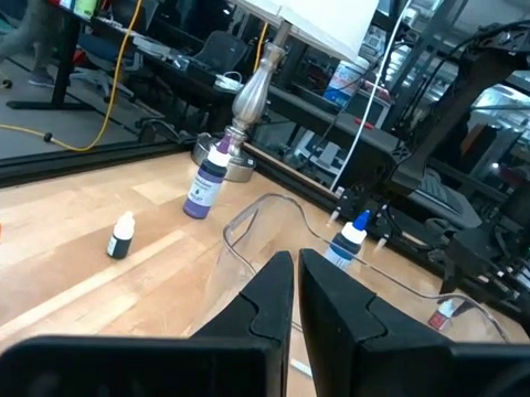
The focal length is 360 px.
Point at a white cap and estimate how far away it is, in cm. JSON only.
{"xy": [123, 232], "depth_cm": 34.5}
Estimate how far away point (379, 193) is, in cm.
72.0
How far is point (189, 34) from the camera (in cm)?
338.0
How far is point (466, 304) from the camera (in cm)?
50.4
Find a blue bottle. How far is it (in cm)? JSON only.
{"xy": [209, 180], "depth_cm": 47.1}
